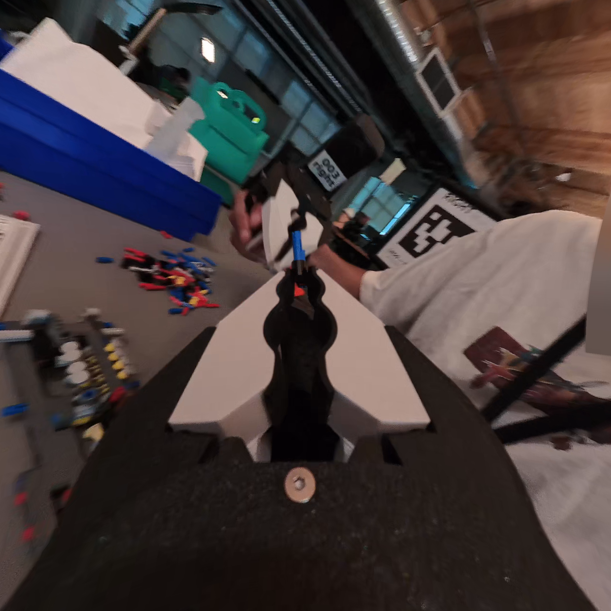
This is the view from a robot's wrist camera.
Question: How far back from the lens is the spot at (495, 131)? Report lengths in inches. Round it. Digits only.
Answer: 160

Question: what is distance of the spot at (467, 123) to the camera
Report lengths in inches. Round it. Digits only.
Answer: 161

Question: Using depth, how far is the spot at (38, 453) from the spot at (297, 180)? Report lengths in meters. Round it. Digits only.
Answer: 0.28

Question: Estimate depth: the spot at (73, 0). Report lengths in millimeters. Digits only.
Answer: 4174

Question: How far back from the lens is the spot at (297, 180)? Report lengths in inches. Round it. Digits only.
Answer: 10

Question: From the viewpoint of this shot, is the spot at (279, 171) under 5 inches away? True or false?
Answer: False.

